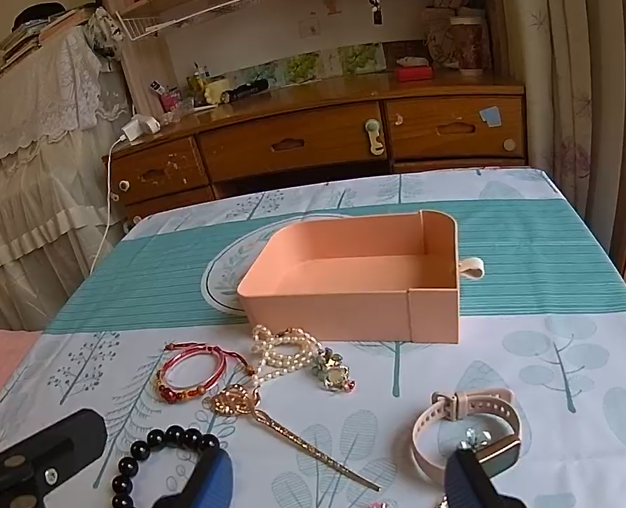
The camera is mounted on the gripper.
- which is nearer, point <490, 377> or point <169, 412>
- point <490, 377>
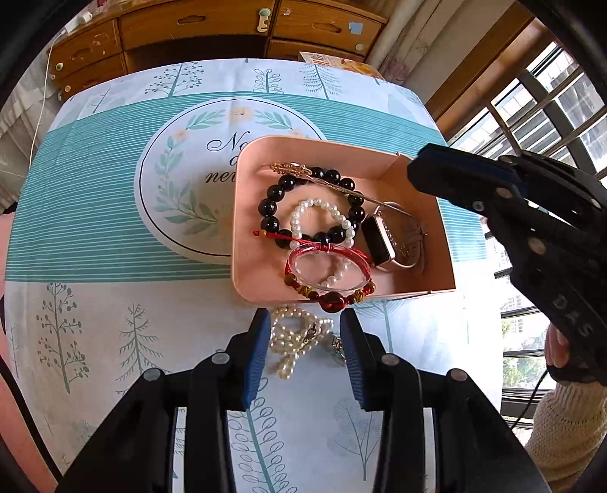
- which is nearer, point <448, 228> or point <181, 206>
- point <181, 206>
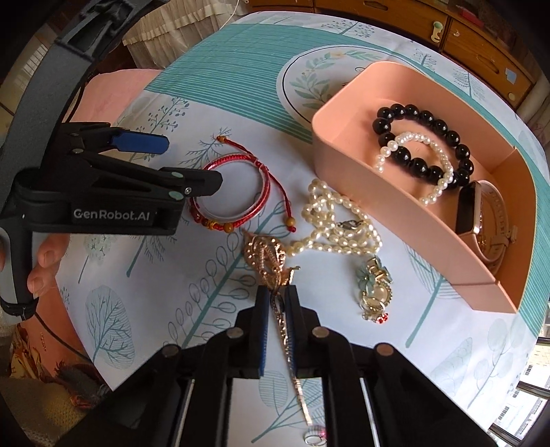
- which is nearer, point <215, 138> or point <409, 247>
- point <409, 247>
